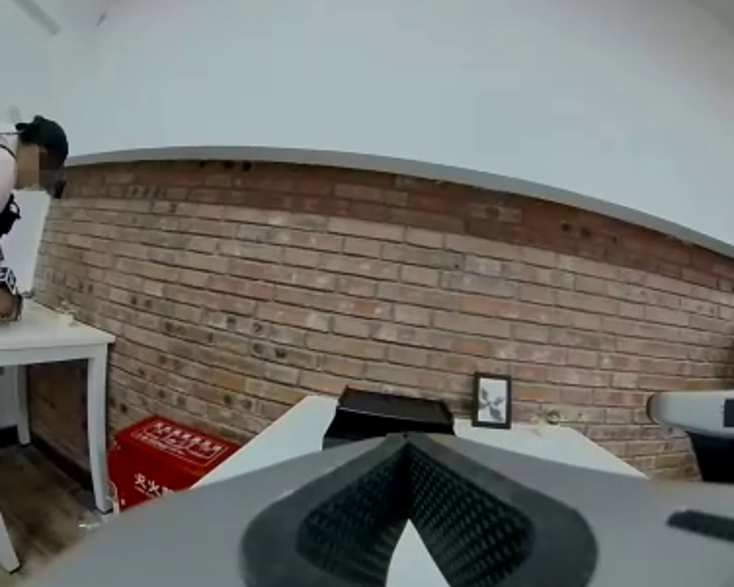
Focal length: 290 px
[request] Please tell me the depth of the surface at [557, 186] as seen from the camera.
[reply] 0.672 m.
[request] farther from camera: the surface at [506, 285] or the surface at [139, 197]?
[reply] The surface at [139, 197].
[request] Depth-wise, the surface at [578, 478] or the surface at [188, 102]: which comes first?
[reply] The surface at [578, 478].
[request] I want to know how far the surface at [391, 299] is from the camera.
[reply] 0.843 m.
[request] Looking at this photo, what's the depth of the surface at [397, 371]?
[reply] 0.823 m.
